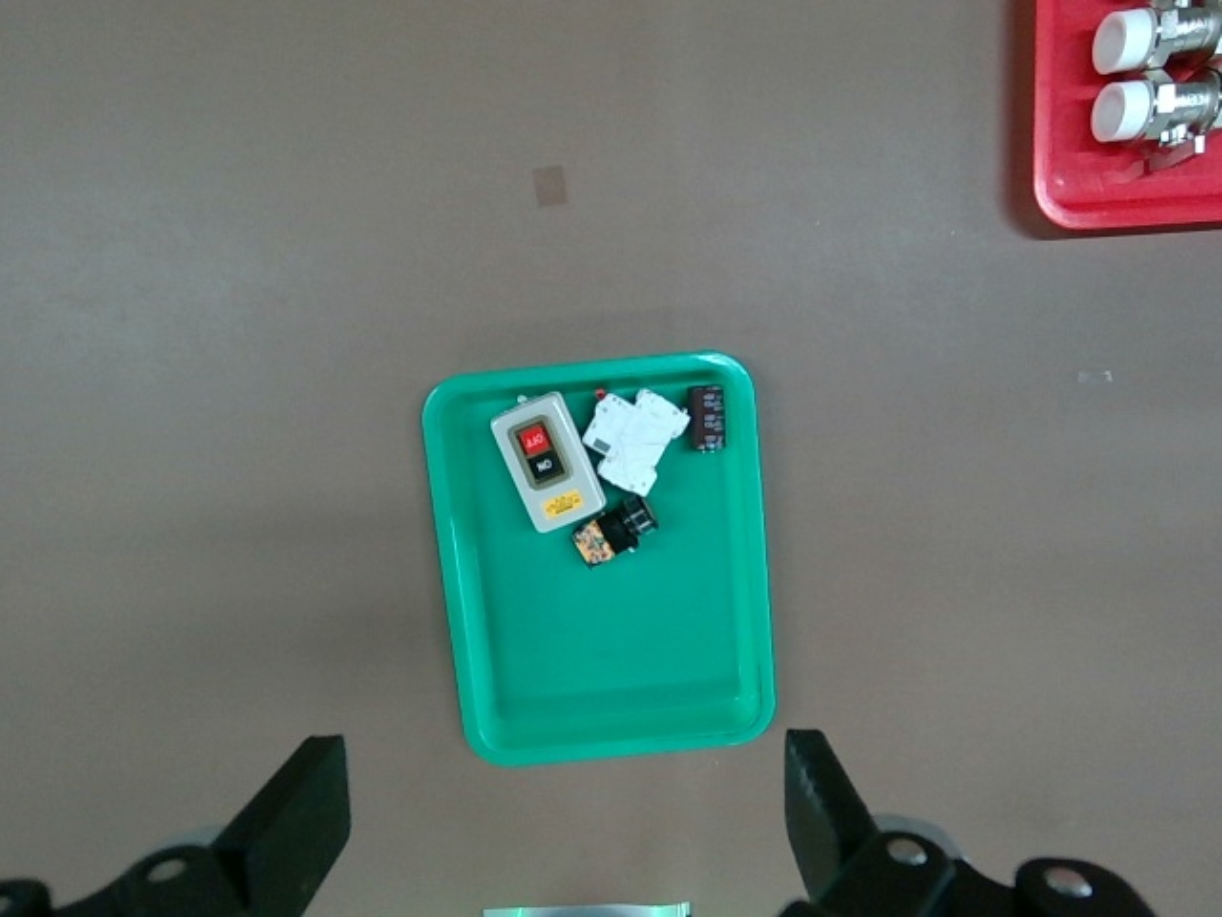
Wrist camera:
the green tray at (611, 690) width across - 26.7 cm.
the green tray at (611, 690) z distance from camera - 65.0 cm.
